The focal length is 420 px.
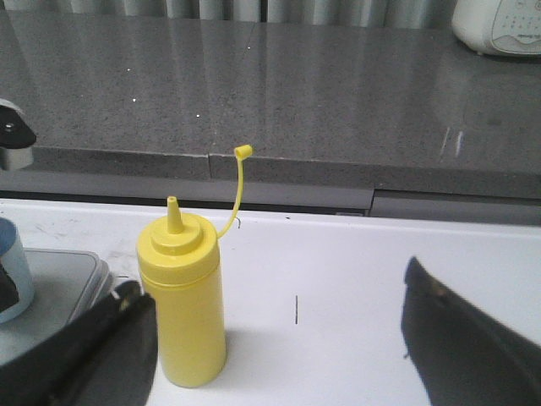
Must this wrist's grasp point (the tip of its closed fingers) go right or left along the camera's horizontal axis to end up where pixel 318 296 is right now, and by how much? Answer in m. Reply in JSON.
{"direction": "right", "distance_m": 0.055}

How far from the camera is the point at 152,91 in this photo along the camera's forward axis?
689mm

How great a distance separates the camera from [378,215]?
0.598 metres

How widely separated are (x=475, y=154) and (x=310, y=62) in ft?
1.272

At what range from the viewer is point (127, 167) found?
1.822 ft

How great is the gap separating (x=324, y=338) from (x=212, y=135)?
30.4cm

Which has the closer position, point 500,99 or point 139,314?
point 139,314

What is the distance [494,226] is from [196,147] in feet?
1.393

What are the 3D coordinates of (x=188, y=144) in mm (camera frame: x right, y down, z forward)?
(-107, -66, 559)

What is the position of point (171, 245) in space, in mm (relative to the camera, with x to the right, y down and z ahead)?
(-69, 37, 295)

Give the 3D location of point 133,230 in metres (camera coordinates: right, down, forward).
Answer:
(-0.180, 0.050, 0.559)

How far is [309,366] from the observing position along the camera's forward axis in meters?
0.409

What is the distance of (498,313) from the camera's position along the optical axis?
1.526 ft

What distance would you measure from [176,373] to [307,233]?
10.04 inches

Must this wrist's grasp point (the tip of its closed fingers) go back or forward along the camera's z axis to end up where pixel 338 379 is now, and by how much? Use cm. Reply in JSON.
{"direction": "forward", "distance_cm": 28.3}

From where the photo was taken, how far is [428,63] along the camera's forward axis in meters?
0.828

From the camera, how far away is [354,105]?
669 millimetres

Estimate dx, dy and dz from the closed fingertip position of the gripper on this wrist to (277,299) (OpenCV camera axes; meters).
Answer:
(0.008, 0.088, 0.357)

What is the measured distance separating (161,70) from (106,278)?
16.71 inches

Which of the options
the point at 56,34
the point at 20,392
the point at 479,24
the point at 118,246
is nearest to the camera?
the point at 20,392

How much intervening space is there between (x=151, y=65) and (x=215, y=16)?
13.94 inches

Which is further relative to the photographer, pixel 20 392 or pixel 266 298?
pixel 266 298

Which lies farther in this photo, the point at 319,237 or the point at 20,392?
the point at 319,237

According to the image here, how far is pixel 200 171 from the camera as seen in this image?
55.2 centimetres

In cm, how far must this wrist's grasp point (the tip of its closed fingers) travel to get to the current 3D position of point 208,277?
20.5

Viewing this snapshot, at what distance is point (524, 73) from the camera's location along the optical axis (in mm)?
802

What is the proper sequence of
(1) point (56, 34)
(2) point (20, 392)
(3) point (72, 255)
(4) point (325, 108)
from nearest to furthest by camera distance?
(2) point (20, 392) < (3) point (72, 255) < (4) point (325, 108) < (1) point (56, 34)
